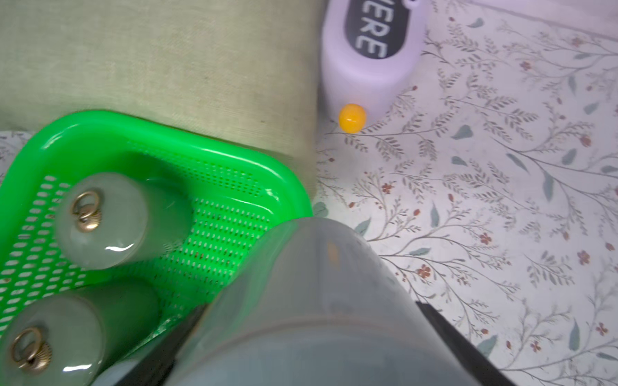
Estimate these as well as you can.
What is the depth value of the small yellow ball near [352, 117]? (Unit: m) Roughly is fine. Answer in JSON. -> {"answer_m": 0.25}
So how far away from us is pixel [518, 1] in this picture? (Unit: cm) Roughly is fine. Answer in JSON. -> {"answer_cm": 35}
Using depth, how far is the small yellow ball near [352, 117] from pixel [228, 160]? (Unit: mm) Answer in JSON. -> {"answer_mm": 135}
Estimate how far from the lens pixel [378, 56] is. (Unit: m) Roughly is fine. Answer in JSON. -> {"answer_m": 0.21}
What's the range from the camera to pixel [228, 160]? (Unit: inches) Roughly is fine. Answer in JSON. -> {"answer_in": 8}
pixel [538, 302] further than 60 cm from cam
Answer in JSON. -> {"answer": false}
